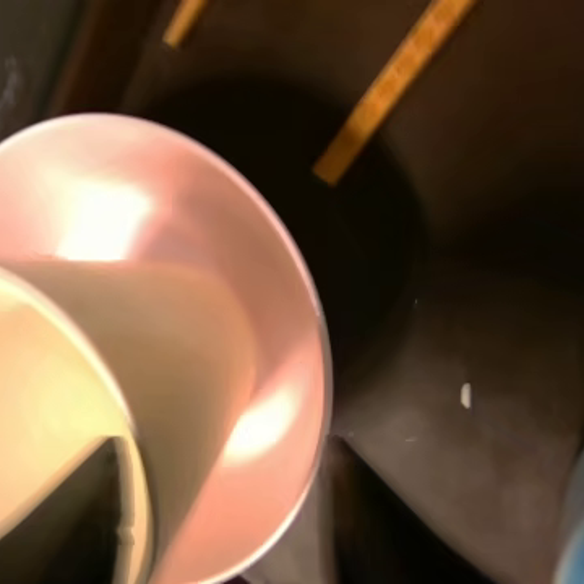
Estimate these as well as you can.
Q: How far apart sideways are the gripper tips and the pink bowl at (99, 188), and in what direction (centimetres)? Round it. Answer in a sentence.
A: Seen from the wrist camera, the pink bowl at (99, 188) is offset from the fingertips by 3 centimetres left.
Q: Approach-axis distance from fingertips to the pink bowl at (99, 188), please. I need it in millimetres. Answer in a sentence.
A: The approach depth from the fingertips to the pink bowl at (99, 188) is about 77 millimetres.
